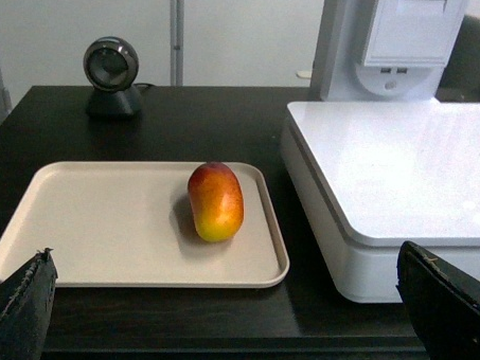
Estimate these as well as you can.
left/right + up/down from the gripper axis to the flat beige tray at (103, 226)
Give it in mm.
104 mm left, then 248 mm down.
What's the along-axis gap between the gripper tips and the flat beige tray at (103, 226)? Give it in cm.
31.2 cm.
